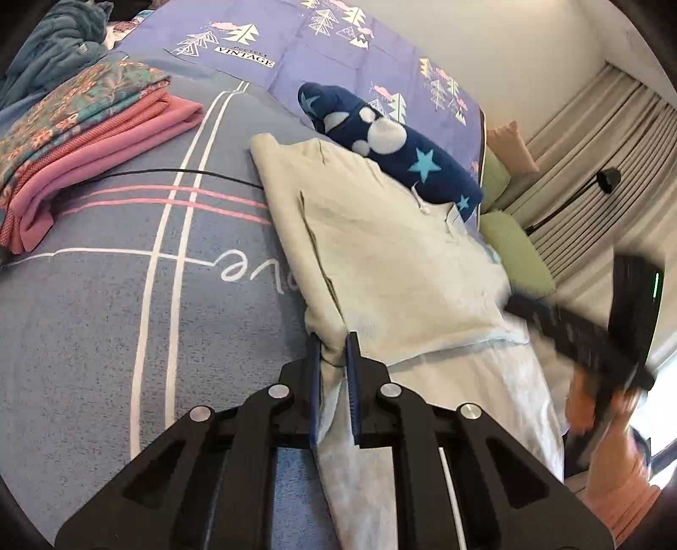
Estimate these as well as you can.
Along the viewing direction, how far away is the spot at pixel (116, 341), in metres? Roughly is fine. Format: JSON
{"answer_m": 0.07}
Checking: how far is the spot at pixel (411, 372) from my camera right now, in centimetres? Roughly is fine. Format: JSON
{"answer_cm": 14}
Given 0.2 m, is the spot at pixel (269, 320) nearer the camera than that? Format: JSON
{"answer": true}
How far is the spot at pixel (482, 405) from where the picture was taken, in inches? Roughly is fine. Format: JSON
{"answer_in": 7}
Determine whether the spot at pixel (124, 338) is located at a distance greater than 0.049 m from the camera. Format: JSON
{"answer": true}
